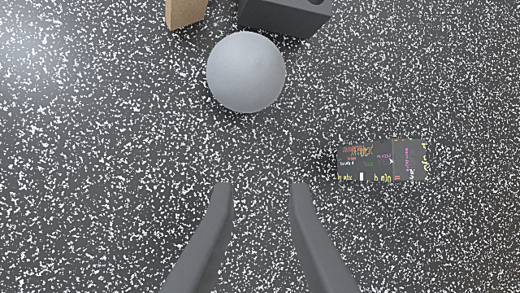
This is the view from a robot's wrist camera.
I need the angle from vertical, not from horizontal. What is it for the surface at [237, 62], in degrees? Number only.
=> 67
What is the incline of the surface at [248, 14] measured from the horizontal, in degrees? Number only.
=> 90
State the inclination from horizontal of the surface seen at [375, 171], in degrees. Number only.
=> 90
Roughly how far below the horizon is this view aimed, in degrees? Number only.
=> 74
